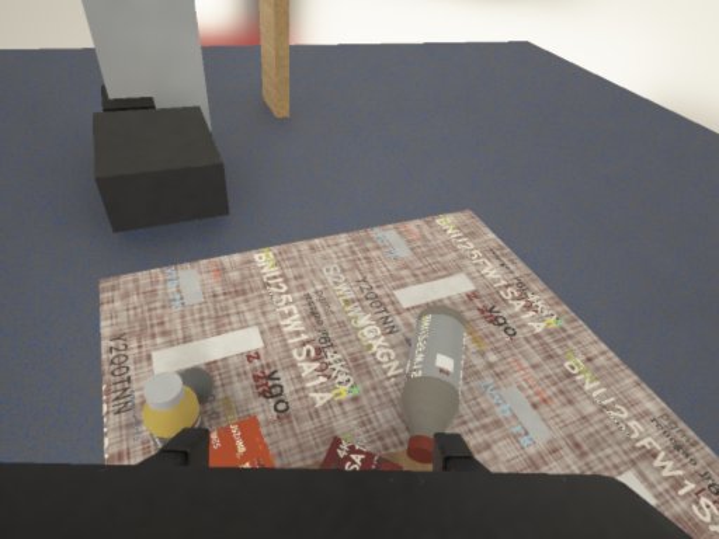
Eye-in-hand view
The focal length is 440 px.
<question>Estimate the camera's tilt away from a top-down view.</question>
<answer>48 deg.</answer>
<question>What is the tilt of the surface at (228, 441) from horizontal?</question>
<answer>0 deg.</answer>
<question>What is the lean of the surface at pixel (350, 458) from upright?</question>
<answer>90 deg.</answer>
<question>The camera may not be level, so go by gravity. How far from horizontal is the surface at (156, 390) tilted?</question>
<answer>0 deg.</answer>
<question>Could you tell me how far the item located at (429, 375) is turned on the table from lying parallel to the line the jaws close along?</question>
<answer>77 deg.</answer>
